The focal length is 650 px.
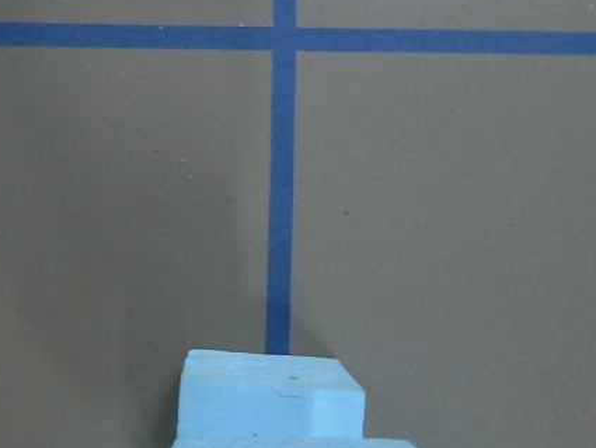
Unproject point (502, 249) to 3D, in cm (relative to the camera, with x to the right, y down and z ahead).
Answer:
(8.6, 1.1, 28.2)

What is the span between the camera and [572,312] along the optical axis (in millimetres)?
285

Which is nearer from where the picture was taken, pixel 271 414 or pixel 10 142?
pixel 271 414

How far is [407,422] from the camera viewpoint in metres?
0.278

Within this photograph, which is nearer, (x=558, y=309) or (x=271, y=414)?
(x=271, y=414)

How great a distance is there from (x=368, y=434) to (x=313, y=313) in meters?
0.055

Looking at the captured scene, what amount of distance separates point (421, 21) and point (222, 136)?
98 millimetres

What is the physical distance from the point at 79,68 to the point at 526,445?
24.5 centimetres

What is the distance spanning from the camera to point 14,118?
262mm

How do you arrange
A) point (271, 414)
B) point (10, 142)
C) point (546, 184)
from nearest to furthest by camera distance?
point (271, 414) < point (10, 142) < point (546, 184)

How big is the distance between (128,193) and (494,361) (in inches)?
6.64

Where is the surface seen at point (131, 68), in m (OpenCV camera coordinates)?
(-0.070, -0.065, 0.267)

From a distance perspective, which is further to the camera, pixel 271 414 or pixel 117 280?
pixel 117 280

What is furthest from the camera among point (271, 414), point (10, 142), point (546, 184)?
point (546, 184)

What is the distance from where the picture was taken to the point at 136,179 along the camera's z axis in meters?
0.267

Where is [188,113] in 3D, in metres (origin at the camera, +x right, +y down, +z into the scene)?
(-0.046, -0.046, 0.269)

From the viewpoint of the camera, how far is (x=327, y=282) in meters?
0.275

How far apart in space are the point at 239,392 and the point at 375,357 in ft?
0.276

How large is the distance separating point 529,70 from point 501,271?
86 mm

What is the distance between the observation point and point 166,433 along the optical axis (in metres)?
0.268

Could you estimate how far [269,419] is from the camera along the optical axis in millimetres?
210

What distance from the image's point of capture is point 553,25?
285 mm

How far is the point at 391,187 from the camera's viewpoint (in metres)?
0.278
